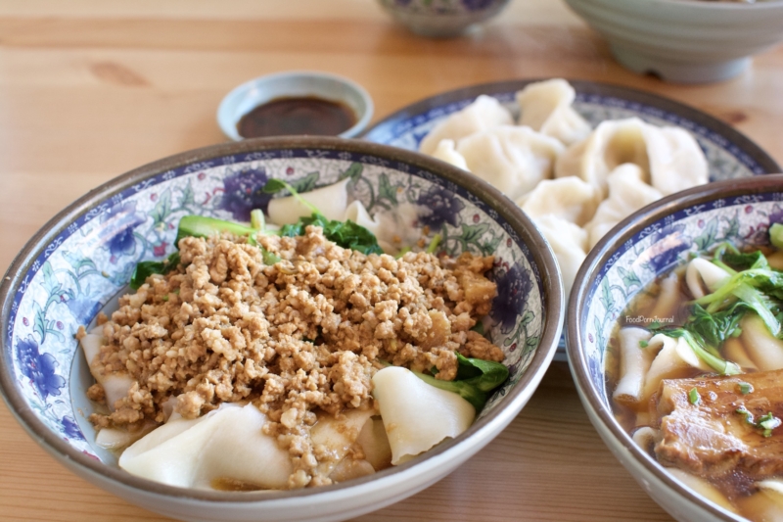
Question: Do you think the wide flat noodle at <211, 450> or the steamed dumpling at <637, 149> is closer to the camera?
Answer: the wide flat noodle

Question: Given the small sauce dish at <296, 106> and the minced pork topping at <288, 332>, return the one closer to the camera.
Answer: the minced pork topping

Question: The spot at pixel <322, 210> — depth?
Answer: 0.406 m

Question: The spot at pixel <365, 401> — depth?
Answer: 0.334 m

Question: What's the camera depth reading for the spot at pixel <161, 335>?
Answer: 0.345 m

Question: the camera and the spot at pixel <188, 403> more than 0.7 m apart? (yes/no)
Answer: no

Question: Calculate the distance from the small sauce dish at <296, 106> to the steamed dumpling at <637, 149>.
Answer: 0.192 m

